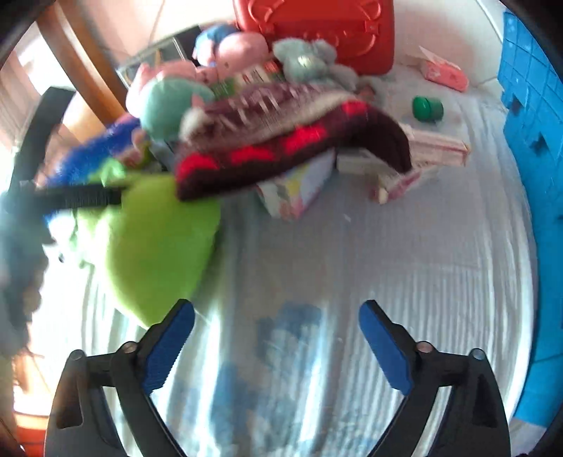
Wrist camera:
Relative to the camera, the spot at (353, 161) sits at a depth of 22 cm.
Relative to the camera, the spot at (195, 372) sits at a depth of 18 cm.
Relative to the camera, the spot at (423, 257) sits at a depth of 19 cm.
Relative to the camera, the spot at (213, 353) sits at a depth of 19 cm.
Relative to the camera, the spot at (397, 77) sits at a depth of 35 cm.
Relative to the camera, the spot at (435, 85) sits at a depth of 32 cm.
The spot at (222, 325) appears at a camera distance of 20 cm.
